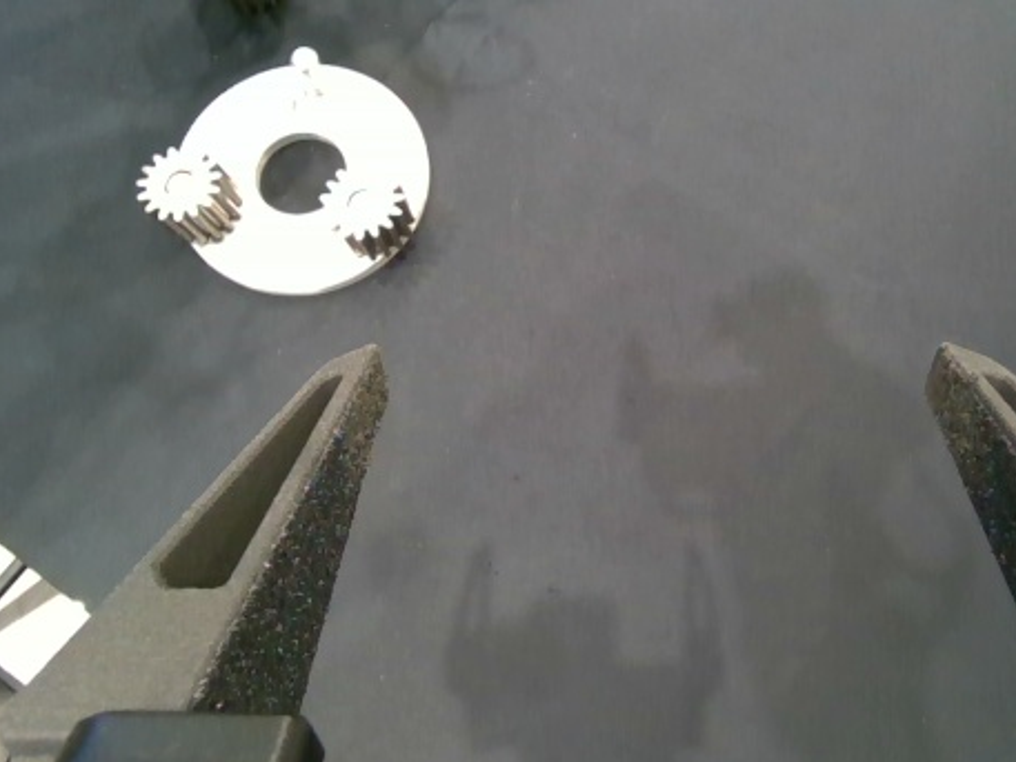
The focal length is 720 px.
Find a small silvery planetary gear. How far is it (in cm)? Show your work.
Pixel: (187, 196)
Opposite edges: (170, 225), (213, 163)
Span in the image = √((213 - 170)² + (225 - 163)²) = 75 px
Actual span ≈ 3.9 cm
Distance from the camera = focal length × actual span / span in the image = 720 × 3.9 / 75 = 37.4 cm
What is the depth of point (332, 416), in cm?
10.5
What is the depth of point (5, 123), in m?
0.406
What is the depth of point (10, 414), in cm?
36.9
